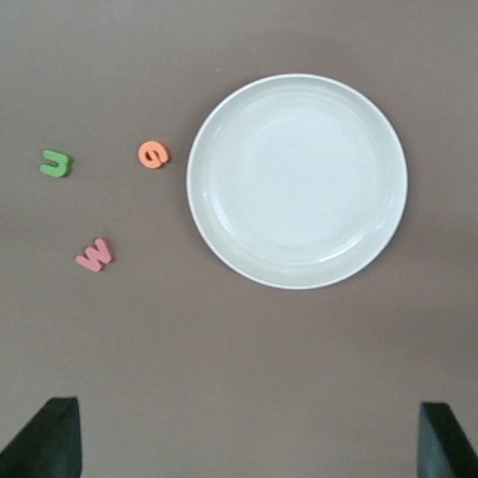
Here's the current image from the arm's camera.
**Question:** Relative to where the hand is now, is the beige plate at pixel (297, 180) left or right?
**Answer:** right

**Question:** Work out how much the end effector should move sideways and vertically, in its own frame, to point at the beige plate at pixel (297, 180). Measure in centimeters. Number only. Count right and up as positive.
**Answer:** (1.8, 3.8)

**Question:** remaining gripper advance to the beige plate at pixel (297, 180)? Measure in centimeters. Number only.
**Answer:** 38.4

